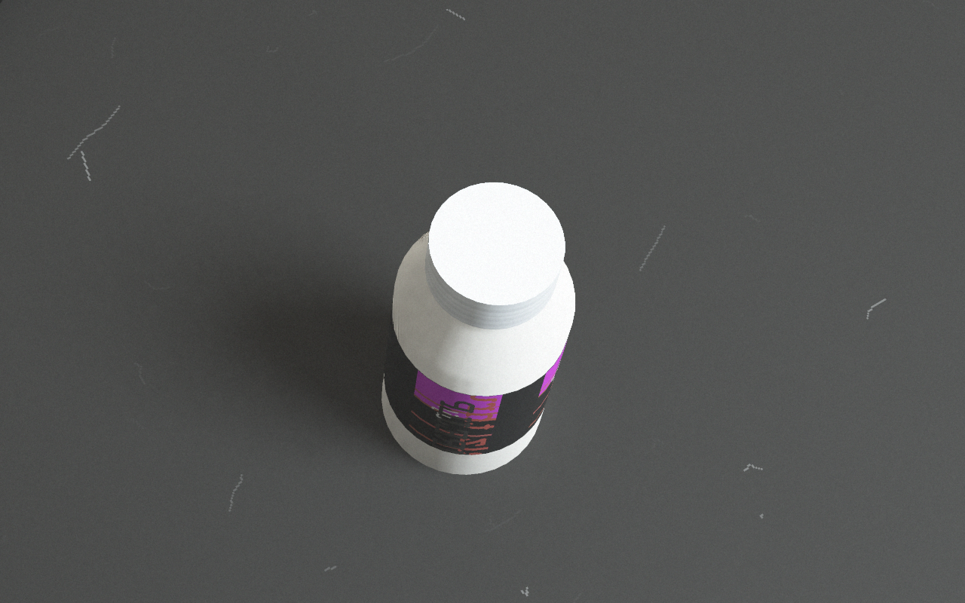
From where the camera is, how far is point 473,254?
419 mm

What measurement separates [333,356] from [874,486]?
146 millimetres

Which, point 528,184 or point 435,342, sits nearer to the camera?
point 435,342

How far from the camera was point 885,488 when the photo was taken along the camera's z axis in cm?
50.5

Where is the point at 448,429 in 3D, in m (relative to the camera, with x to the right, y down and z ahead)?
(-0.008, 0.031, 0.467)

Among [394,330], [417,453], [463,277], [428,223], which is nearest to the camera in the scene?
[463,277]

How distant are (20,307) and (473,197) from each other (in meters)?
0.144

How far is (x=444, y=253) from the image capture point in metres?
0.419

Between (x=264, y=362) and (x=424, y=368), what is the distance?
0.074 m

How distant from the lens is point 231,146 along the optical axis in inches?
20.82

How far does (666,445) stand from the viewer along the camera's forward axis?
1.654 ft

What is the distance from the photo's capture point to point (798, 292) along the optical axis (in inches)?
20.72

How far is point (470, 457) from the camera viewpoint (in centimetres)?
48.3

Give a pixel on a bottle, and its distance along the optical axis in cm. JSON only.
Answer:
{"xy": [477, 329], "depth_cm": 42.8}

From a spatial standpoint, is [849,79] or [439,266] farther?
[849,79]

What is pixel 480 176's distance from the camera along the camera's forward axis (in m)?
0.532

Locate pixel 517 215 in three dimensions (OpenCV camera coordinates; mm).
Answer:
(8, -19, 424)

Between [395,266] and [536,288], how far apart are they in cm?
10.7
